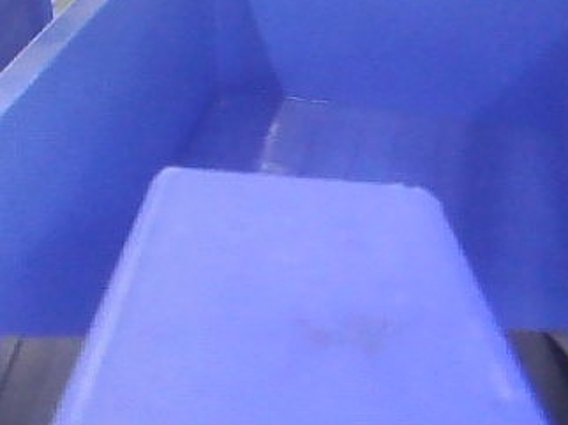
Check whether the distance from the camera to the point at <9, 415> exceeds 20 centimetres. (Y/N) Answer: N
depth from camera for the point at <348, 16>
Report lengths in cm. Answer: 66.0 centimetres
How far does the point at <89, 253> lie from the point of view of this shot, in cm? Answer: 50.5 centimetres
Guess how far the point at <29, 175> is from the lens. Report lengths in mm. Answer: 426 millimetres
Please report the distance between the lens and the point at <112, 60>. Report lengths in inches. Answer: 19.7 inches
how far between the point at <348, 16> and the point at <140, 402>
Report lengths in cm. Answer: 61.6 centimetres
